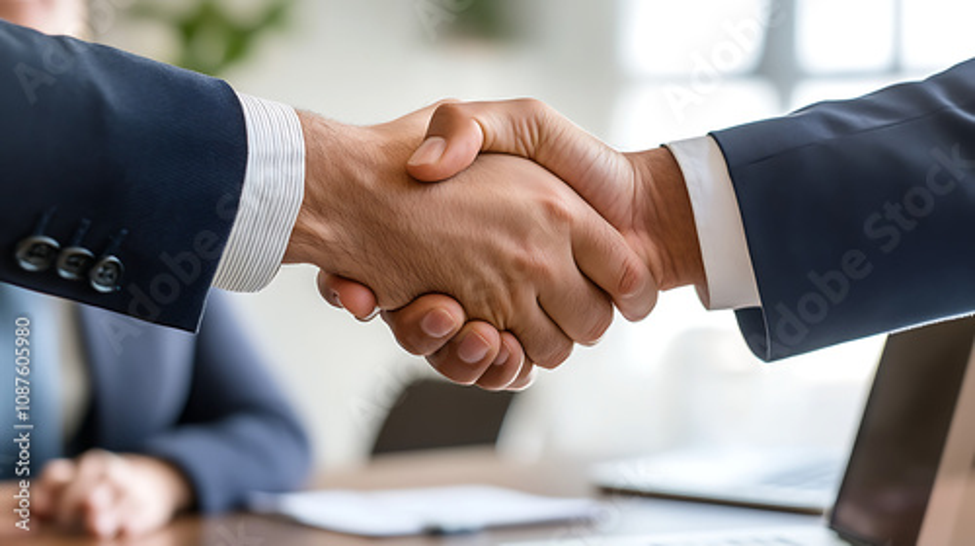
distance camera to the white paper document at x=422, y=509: 1.4 m
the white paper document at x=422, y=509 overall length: 0.3 m
